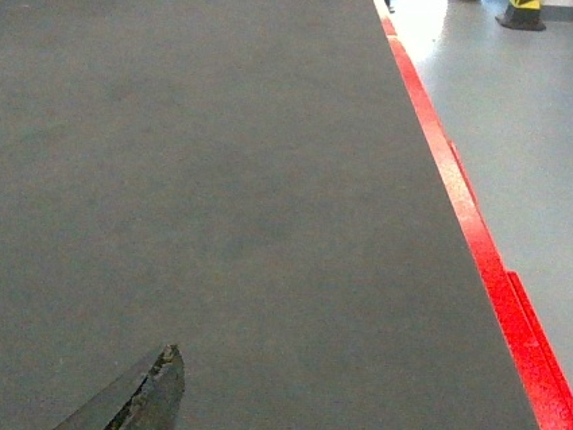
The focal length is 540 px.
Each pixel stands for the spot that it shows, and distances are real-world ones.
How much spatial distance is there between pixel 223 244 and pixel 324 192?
146 mm

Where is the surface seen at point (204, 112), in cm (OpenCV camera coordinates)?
(-11.5, -14.6, 79.4)

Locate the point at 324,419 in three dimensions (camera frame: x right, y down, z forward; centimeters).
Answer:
(2.7, 14.6, 37.4)

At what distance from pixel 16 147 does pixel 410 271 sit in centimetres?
50.6

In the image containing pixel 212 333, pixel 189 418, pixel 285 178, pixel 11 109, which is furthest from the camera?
pixel 11 109

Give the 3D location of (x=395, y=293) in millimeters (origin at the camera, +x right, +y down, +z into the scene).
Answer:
(100, 72, 484)

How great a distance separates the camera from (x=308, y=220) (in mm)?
579

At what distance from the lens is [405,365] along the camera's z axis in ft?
1.359

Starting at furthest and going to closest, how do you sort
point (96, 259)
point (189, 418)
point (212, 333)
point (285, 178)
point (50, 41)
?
point (50, 41), point (285, 178), point (96, 259), point (212, 333), point (189, 418)

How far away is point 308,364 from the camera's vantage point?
1.366 feet

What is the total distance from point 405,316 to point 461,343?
54 millimetres

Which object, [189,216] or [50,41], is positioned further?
[50,41]

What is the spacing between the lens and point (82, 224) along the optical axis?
0.572m

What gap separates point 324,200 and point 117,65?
1.650 ft

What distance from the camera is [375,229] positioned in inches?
22.29

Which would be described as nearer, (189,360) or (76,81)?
(189,360)

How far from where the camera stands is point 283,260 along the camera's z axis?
0.522 m

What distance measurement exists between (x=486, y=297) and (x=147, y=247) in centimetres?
32.6

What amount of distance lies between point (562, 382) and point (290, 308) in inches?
9.10

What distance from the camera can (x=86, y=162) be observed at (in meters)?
0.675

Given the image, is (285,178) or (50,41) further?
(50,41)

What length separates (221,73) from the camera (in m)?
0.913

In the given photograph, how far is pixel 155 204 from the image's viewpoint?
60.1 centimetres
